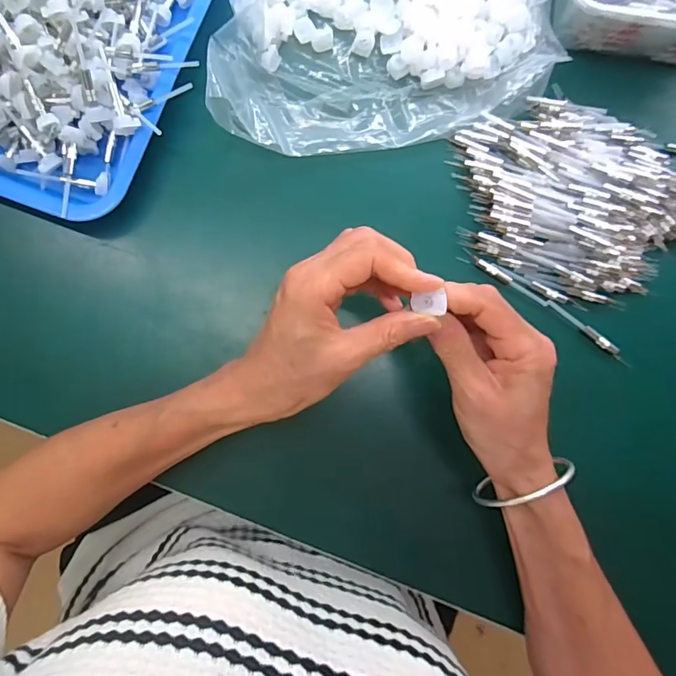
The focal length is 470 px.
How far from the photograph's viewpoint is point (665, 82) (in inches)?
16.36

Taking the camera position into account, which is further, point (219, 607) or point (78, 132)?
point (78, 132)

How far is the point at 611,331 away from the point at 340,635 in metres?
0.284

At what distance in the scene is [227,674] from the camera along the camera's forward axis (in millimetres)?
225

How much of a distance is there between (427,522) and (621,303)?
21.9 centimetres

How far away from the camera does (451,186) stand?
1.225ft

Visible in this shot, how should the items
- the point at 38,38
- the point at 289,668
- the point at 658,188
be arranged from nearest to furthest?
the point at 289,668
the point at 38,38
the point at 658,188

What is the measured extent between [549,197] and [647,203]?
0.068 metres

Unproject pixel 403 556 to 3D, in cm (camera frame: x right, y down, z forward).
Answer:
(4.3, 15.6, 37.2)

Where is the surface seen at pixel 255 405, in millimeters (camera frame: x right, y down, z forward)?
(-50, 37, 272)

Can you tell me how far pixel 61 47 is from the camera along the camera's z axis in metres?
0.288

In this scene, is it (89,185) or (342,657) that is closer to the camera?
(342,657)

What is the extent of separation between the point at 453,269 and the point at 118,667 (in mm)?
323

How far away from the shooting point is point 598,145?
0.375 meters

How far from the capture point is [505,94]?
0.371 m

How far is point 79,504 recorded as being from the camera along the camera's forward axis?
11.45 inches

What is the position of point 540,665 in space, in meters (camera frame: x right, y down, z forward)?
(0.123, 0.204, 0.342)

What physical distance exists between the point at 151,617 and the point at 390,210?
32.1 cm

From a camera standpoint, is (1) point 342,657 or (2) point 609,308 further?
(2) point 609,308

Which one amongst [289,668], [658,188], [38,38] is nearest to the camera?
[289,668]

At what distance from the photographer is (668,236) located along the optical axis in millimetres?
385

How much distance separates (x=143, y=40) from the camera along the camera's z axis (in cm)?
32.6

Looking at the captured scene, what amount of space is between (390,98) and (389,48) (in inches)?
1.67
